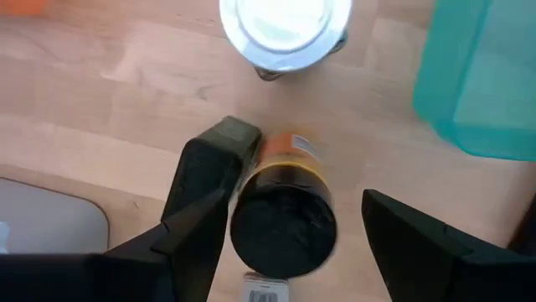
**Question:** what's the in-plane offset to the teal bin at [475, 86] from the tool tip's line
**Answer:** right 13.4cm / up 3.2cm

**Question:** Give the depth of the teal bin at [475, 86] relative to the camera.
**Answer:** 18.8cm

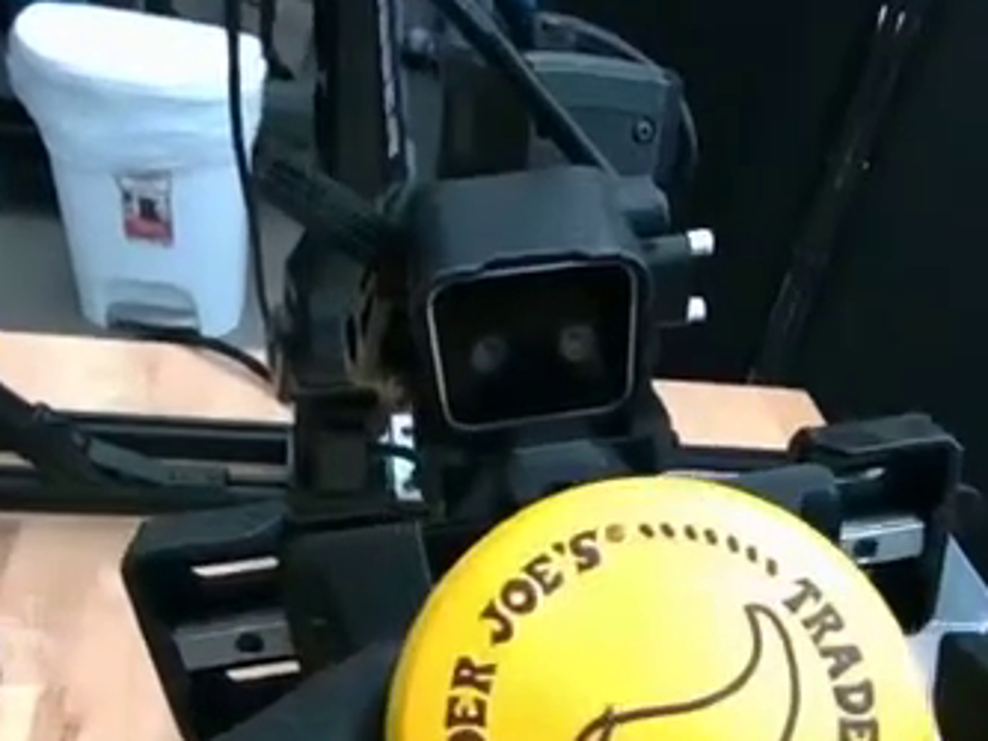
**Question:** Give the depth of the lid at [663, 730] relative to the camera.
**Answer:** 8.1cm

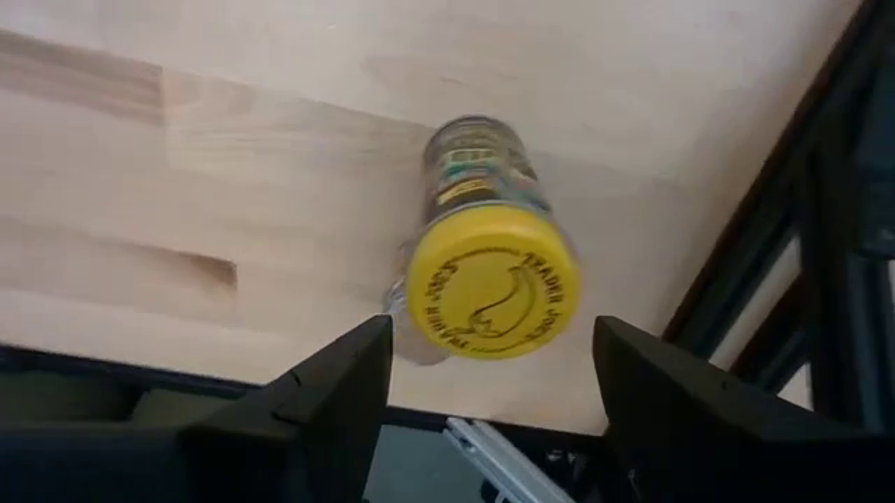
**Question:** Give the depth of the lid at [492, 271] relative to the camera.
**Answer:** 11.9cm

